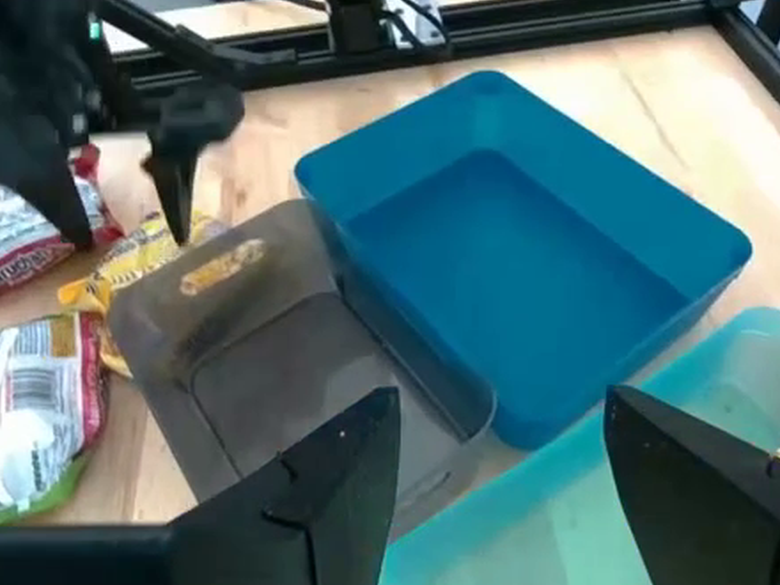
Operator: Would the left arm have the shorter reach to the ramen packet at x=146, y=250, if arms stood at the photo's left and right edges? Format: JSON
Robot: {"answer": "yes"}
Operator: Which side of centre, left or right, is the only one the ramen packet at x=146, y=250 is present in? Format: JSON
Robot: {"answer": "left"}
